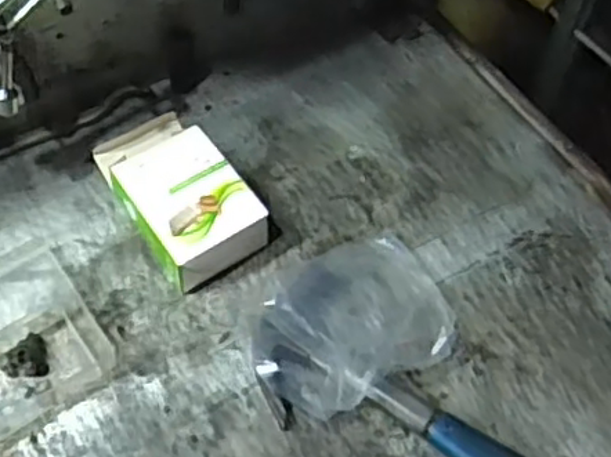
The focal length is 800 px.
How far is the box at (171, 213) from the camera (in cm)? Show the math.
Endpoints: (142, 124), (234, 267)
True span: about 15.6 cm
Apparent span = sqrt((234 - 142)^2 + (267 - 124)^2) = 170 px
Depth = focal length * true span / apparent span = 800 * 15.6 / 170 = 73.4 cm
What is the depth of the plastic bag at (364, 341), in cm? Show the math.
Endpoints: (253, 372), (436, 284)
True span: about 16.8 cm
Apparent span = sqrt((436 - 253)^2 + (372 - 284)^2) = 203 px
Depth = focal length * true span / apparent span = 800 * 16.8 / 203 = 66.2 cm
